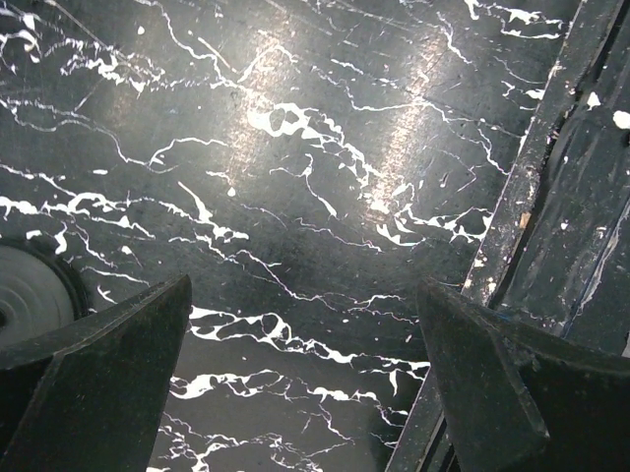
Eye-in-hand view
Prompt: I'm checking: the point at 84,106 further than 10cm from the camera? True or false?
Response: True

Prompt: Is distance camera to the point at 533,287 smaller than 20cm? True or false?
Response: False

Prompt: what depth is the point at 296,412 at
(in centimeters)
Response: The point at 296,412 sits about 31.7cm away.

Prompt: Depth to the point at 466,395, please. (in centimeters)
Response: 10.4cm, roughly.

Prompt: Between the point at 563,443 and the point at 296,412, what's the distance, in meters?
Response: About 0.277m.

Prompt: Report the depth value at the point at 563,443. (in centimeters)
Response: Depth: 6.7cm.

